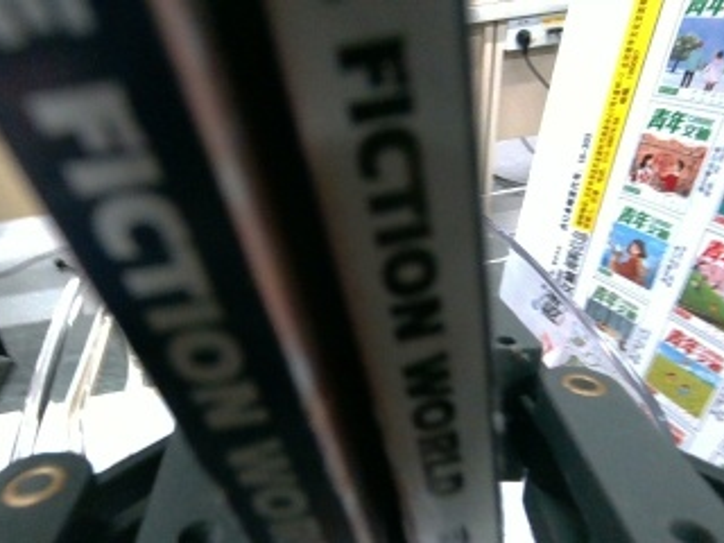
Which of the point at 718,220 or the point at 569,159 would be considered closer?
the point at 718,220

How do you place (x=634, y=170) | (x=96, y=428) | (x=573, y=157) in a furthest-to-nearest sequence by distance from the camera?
(x=96, y=428), (x=573, y=157), (x=634, y=170)

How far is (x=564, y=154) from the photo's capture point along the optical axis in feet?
0.69

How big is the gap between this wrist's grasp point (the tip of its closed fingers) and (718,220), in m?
0.13

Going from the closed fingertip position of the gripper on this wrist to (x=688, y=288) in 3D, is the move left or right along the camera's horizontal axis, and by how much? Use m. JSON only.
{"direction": "right", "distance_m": 0.112}

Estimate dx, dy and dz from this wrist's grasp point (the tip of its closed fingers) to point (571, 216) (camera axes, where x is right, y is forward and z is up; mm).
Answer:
(86, 102, 31)

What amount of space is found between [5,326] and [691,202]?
178.4cm

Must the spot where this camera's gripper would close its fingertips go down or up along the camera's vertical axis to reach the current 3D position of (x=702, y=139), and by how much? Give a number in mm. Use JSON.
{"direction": "up", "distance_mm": 51}

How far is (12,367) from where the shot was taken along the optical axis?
1286 millimetres

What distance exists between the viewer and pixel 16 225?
6.692ft

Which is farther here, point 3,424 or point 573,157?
point 3,424

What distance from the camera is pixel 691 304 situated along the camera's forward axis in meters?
0.18

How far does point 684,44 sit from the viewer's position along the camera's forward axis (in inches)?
6.51

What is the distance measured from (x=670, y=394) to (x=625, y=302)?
0.04 meters

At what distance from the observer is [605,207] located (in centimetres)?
20.2

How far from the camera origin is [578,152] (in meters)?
0.21

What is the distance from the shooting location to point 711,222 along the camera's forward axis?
0.17m

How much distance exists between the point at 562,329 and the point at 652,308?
0.04 m

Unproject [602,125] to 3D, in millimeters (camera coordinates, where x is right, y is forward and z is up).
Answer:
(93, 195, 57)

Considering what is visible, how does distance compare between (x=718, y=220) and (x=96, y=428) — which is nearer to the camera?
(x=718, y=220)

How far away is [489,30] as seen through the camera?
52.14 inches

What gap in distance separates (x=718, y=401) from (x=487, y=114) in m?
1.39

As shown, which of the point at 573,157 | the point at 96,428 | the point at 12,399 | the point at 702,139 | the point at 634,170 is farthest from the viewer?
the point at 12,399

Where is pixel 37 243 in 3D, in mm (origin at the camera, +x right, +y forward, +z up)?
(-1306, 1890, 114)

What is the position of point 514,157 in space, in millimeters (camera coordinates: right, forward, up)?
(591, 1944, 445)

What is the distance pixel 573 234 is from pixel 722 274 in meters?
0.06

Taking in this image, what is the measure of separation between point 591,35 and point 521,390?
0.17 m
